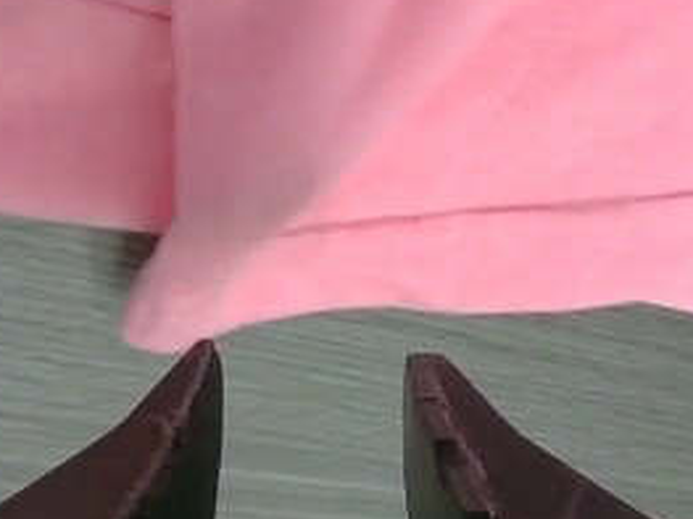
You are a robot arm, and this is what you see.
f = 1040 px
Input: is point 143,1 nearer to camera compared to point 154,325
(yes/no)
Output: yes
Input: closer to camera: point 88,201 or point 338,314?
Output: point 88,201
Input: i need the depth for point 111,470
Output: ~97mm
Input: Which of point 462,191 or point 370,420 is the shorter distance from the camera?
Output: point 462,191
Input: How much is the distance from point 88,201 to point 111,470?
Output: ~79mm
